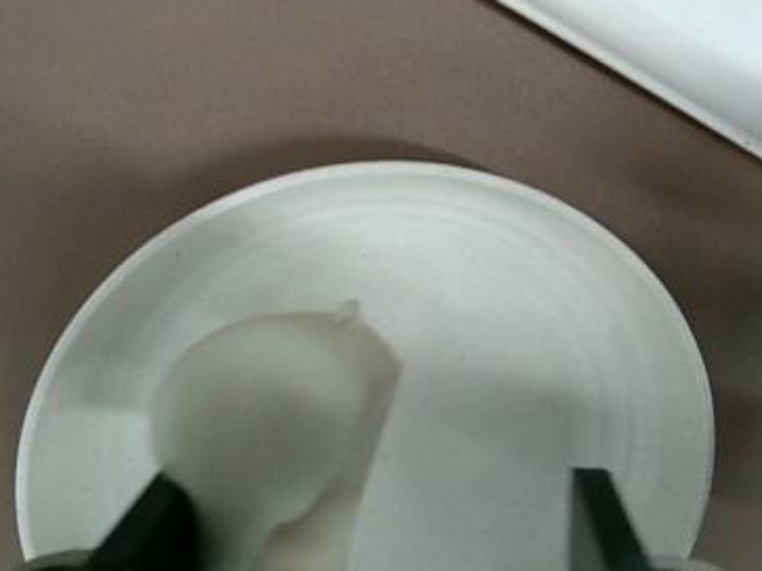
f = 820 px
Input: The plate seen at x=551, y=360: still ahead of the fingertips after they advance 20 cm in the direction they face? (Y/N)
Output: N
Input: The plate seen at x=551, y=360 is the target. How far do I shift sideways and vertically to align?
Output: Shift it 4.5 cm to the right and 1.5 cm up.
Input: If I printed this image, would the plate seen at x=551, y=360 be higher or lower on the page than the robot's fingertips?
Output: The plate seen at x=551, y=360 is higher in the image.
